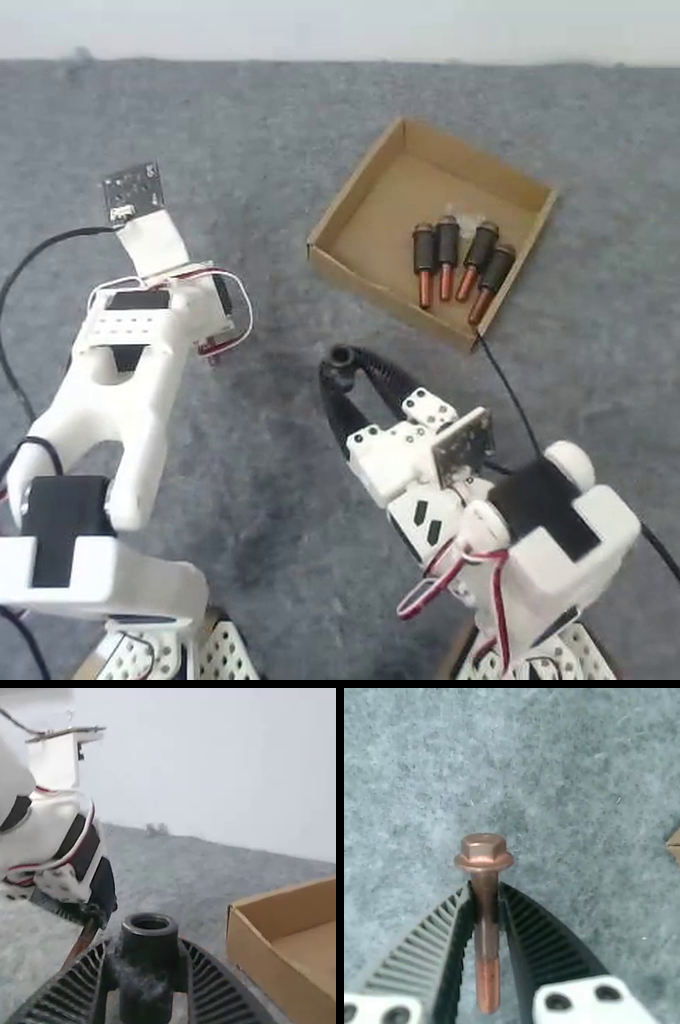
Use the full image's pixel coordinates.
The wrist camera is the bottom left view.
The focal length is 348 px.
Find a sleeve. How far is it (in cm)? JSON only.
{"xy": [147, 969], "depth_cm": 10.7}
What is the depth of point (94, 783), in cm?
57.9
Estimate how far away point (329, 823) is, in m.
0.39
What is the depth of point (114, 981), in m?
0.11
